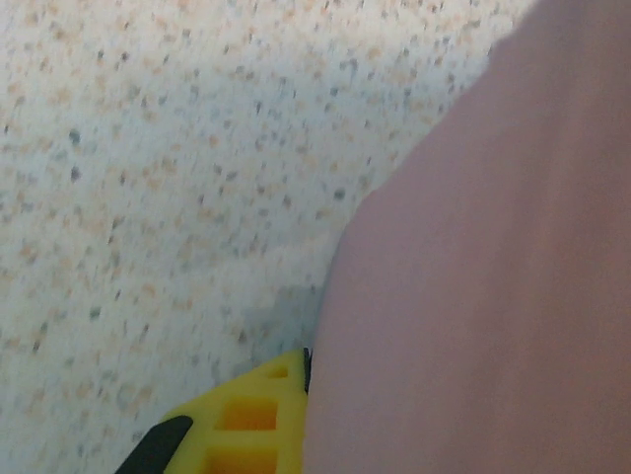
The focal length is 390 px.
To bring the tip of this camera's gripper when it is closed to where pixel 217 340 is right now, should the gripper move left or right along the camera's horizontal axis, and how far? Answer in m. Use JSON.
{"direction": "left", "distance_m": 0.027}

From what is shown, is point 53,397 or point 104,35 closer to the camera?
point 53,397

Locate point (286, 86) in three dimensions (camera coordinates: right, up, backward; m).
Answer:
(-0.009, 0.047, -0.119)

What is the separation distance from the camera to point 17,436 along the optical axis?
94 millimetres

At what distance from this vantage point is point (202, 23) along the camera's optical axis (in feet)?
0.40

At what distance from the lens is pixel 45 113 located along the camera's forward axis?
113 mm

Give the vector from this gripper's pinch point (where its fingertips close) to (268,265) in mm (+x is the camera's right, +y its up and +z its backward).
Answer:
(-14, 26, -14)

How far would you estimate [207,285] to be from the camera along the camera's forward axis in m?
0.10

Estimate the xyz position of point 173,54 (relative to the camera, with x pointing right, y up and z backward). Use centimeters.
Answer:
(-4.5, 5.7, -12.0)

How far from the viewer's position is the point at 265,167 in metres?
0.11

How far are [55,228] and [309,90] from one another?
8.4cm

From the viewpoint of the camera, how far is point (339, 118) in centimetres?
11.8

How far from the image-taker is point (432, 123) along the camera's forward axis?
119 mm

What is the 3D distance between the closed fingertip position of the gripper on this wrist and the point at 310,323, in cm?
1.5

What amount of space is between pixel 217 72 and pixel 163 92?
18 mm

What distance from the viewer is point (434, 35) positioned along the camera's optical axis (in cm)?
12.6

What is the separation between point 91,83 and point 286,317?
92 millimetres

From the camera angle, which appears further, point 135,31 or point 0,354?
point 135,31

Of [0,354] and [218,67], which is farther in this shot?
[218,67]

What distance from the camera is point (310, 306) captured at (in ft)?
0.34

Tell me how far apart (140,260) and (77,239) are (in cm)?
1.9

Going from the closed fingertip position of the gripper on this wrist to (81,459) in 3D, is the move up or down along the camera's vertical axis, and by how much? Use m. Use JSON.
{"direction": "down", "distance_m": 0.021}

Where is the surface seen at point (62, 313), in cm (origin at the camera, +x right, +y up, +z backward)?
(-6.7, -2.0, -10.1)

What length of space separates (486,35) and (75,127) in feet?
0.44
